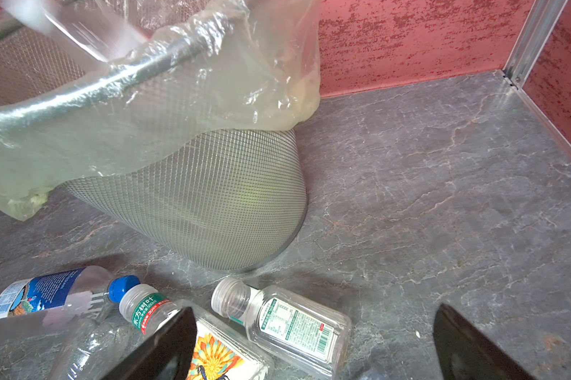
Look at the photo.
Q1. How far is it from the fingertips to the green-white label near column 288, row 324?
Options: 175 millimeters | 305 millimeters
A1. 175 millimeters

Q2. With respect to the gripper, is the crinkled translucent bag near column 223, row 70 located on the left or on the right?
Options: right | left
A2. left

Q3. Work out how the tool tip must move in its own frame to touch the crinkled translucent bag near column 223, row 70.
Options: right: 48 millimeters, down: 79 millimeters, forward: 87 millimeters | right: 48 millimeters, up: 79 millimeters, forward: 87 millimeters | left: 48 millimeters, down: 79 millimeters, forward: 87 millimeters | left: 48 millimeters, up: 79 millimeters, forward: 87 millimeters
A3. left: 48 millimeters, up: 79 millimeters, forward: 87 millimeters

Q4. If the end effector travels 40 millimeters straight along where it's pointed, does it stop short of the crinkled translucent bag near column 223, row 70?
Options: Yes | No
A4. Yes

